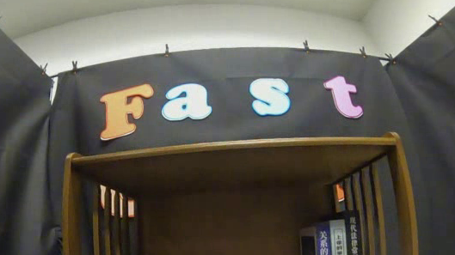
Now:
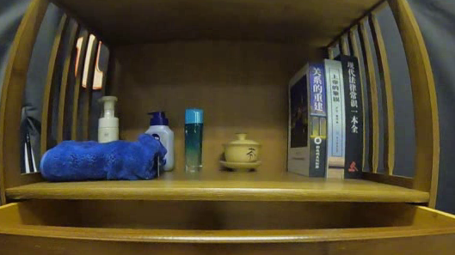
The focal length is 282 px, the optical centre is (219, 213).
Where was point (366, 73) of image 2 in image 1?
[365, 222]
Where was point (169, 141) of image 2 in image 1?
out of view
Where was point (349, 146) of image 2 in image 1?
out of view
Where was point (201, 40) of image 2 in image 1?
[218, 191]
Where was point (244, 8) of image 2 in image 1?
[256, 173]
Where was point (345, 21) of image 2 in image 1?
[348, 169]
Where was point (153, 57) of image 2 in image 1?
[177, 209]
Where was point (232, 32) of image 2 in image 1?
[246, 185]
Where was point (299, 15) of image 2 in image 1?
[305, 171]
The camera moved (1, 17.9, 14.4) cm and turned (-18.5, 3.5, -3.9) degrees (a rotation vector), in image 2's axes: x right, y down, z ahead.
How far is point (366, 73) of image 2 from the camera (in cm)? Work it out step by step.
Same point in image 1: (365, 222)
Lens distortion: too large to triangulate
Depth by eye ≈ 41.5 cm
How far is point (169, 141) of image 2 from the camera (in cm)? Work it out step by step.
Same point in image 1: out of view, so can't triangulate
Depth by eye ≈ 57.2 cm
